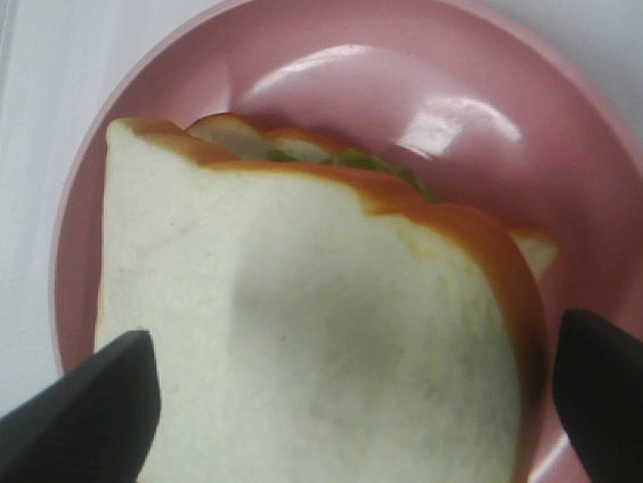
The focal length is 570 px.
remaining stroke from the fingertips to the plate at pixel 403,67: 3.3 inches
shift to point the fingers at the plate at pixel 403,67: 0.8 inches to the right, 2.0 inches up
